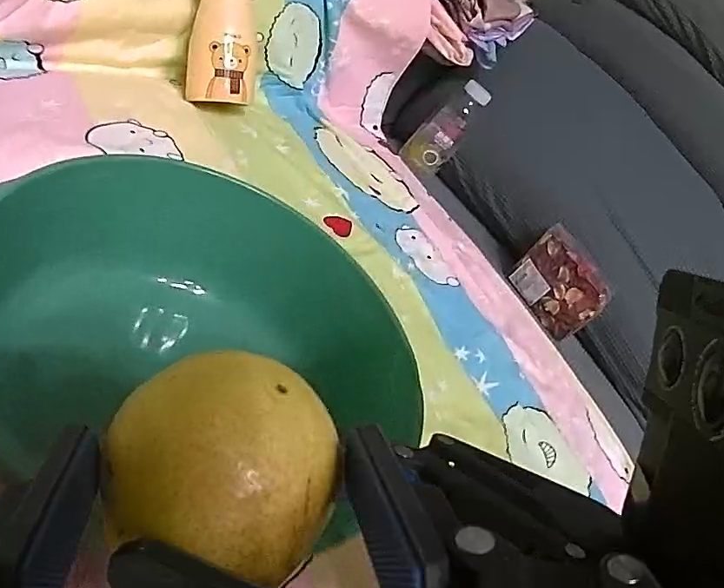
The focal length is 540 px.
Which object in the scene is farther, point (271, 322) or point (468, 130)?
point (468, 130)

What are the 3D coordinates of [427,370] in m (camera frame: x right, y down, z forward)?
(0.052, 0.059, 0.412)

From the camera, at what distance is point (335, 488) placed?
11.3 centimetres

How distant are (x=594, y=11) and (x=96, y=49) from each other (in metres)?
0.881

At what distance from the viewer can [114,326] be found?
26.0 cm

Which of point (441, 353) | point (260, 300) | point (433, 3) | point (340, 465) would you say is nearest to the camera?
point (340, 465)

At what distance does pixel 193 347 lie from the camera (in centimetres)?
28.6

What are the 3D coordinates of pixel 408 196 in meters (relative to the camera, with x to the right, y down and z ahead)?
(0.062, -0.122, 0.668)

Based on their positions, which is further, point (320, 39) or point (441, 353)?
point (320, 39)

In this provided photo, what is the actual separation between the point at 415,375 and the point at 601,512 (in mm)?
118

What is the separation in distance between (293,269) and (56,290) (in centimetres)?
13.0

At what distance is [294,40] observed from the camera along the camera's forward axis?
59.9cm

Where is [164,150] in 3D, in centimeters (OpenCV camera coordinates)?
(-15.4, -11.7, 39.6)

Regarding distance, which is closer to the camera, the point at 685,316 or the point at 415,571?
the point at 415,571

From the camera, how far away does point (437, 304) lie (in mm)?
501

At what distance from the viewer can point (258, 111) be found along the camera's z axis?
0.562 meters

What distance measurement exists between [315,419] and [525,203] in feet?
2.311

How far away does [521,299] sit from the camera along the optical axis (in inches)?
27.64

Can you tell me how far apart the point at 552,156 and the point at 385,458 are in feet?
2.444

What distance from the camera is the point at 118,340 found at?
258 mm

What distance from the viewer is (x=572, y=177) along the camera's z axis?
2.433ft

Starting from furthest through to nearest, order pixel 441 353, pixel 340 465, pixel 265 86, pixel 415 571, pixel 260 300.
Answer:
pixel 265 86
pixel 441 353
pixel 260 300
pixel 340 465
pixel 415 571

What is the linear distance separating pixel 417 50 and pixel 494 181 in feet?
0.720
